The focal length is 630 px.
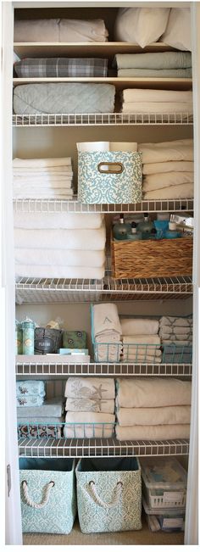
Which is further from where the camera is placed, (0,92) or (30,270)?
(30,270)

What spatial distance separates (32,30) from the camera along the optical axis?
2498 millimetres

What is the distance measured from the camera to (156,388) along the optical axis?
2594mm

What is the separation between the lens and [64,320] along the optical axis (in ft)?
9.46

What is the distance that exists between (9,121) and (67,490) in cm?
145

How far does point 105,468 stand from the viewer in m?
2.77

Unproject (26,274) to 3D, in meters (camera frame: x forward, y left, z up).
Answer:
(2.55, 0.30, 0.01)

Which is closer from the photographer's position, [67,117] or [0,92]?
[0,92]

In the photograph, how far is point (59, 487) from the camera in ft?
8.24

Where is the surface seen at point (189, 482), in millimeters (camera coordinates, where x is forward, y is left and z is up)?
(2219, -316, -727)

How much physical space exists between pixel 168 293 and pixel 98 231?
40cm

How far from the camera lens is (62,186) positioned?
8.29 ft

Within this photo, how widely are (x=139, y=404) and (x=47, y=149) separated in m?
1.18

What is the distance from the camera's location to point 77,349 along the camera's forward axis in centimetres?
260

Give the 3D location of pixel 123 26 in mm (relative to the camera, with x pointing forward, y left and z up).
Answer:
(2467, -92, 978)

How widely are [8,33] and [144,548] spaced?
1.84m

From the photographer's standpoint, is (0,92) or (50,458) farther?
(50,458)

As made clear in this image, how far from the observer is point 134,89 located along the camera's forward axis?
8.20ft

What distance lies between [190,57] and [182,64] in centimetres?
4

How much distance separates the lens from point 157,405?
2.58 metres

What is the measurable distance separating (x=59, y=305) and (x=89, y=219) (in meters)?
0.53
